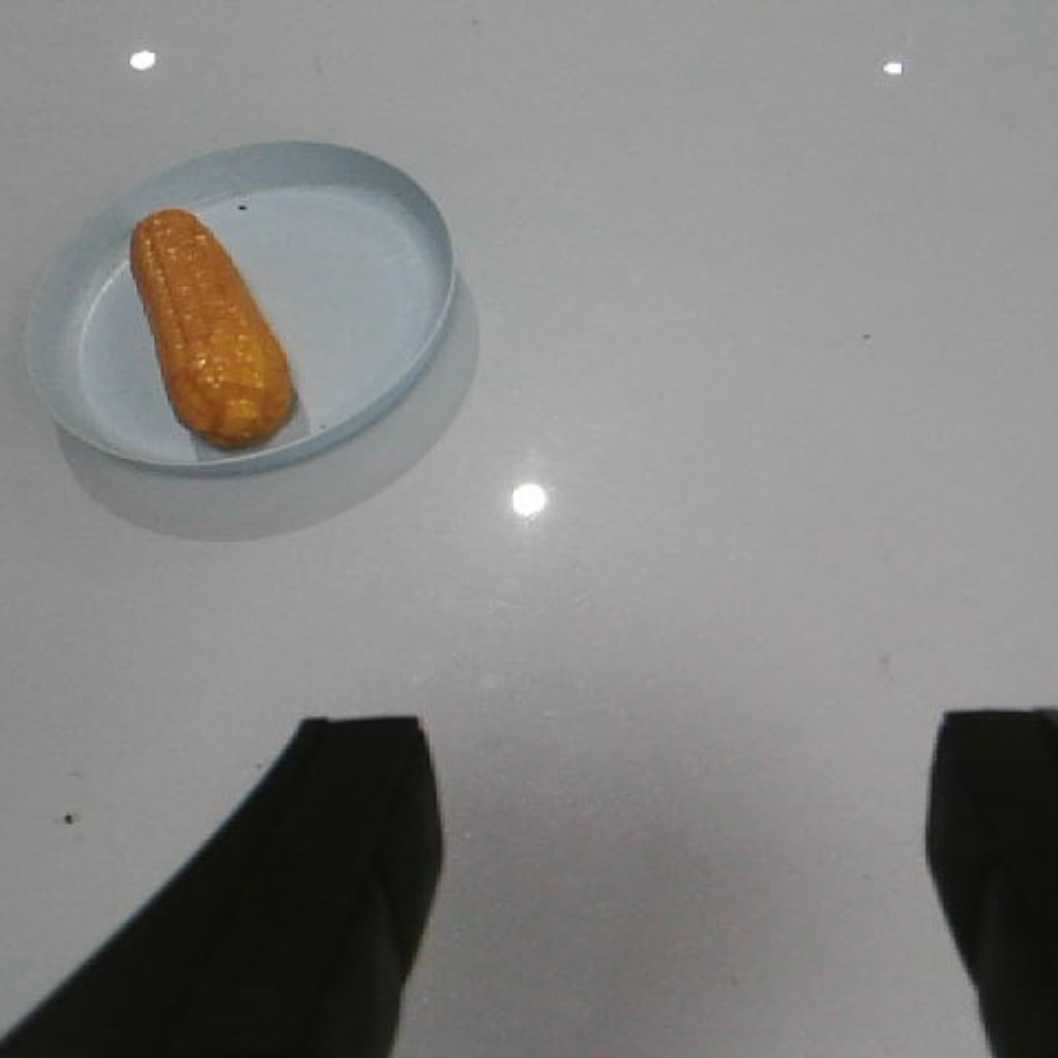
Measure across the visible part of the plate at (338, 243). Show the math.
Actual size ≈ 18.3 cm
Opposite edges: (33, 380), (449, 241)
Apparent size = √((449 - 33)² + (380 - 241)²) = 439 px
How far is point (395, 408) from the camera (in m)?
0.46
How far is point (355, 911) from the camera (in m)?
0.08
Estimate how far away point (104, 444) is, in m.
0.44
